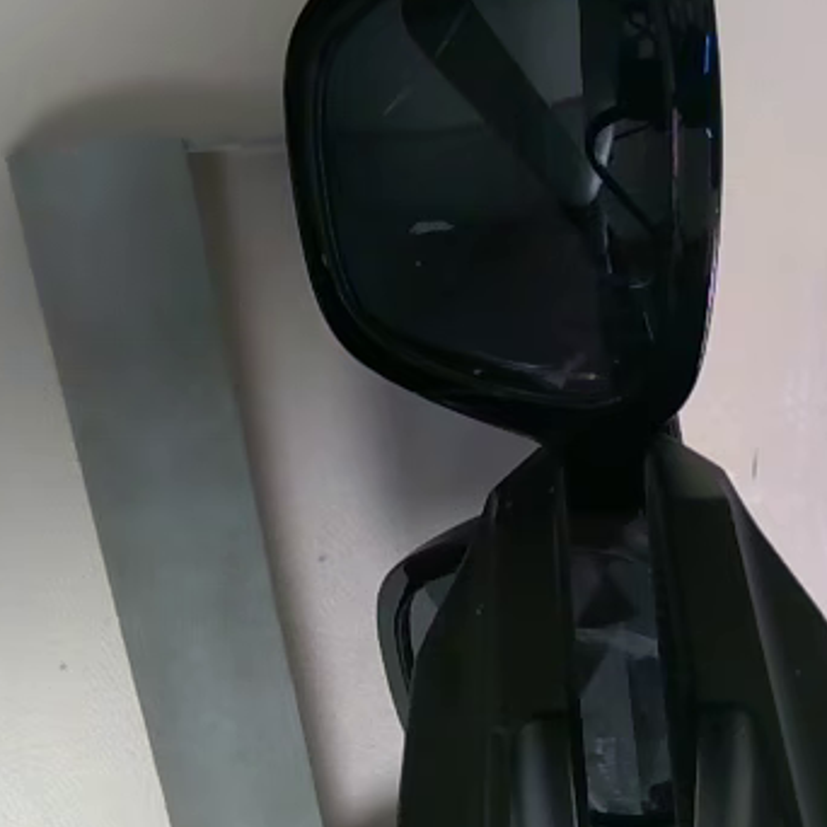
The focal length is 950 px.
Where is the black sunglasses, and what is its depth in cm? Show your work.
Position in the image: (506, 211)
Edges: (286, 143), (721, 143)
Size in pixels = 721 - 286 = 435 px
True size ≈ 5.4 cm
Depth = focal length × true size / size in pixels = 950 × 5.4 / 435 = 11.8 cm
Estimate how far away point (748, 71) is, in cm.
25.2
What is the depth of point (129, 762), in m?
0.176
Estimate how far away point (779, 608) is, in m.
0.095
